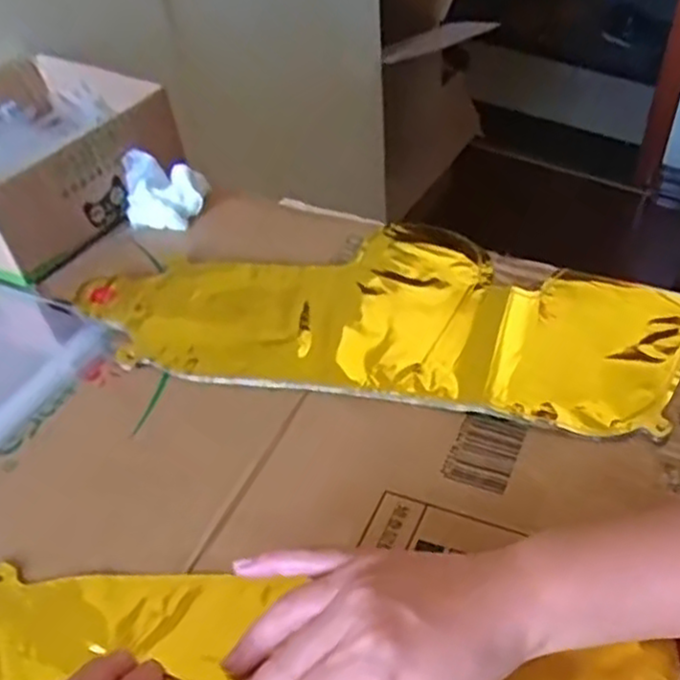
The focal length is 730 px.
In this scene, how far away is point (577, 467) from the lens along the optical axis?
0.422m

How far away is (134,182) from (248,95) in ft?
2.980

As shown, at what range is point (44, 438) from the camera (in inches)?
18.76

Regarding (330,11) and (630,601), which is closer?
(630,601)

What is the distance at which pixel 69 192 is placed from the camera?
592 millimetres

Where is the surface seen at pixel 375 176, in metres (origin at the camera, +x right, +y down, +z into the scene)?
(0.086, -0.309, 1.506)

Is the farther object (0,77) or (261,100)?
(261,100)

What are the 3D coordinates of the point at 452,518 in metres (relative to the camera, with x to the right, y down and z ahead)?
(0.065, 0.103, 0.403)

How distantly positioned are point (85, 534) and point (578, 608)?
10.57 inches

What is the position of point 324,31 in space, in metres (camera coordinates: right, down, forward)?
(-0.007, -0.501, 1.331)

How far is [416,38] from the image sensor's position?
5.256ft

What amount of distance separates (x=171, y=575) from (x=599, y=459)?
0.252 metres

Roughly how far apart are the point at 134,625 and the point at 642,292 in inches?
16.08

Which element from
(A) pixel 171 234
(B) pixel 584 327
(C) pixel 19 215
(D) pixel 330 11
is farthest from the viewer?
(D) pixel 330 11

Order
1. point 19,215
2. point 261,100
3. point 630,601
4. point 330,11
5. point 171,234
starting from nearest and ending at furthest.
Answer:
point 630,601, point 19,215, point 171,234, point 330,11, point 261,100

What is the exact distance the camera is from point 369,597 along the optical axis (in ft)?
0.977

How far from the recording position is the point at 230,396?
1.582ft

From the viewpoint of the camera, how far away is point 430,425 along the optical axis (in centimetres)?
45.5

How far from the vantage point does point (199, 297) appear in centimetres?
54.7

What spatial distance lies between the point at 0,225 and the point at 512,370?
0.347 m

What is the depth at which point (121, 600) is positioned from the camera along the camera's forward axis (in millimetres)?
386

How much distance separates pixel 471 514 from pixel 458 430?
6.2 centimetres

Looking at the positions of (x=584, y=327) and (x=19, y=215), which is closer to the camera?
(x=584, y=327)
